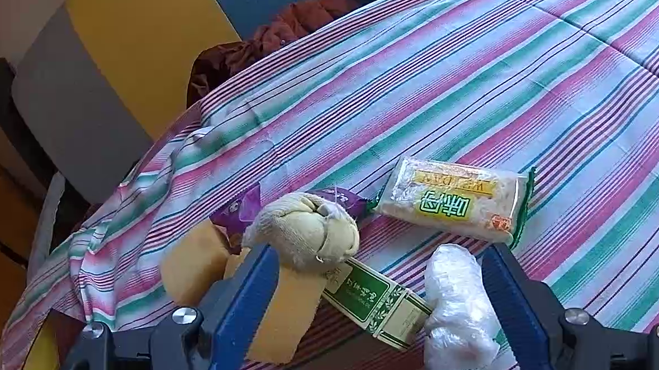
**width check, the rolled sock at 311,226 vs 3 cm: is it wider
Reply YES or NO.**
YES

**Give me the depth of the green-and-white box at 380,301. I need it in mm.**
166 mm

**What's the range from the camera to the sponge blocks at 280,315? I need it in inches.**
6.4 in

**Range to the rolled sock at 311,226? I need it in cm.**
17.6 cm

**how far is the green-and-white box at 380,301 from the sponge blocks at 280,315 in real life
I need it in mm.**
54 mm

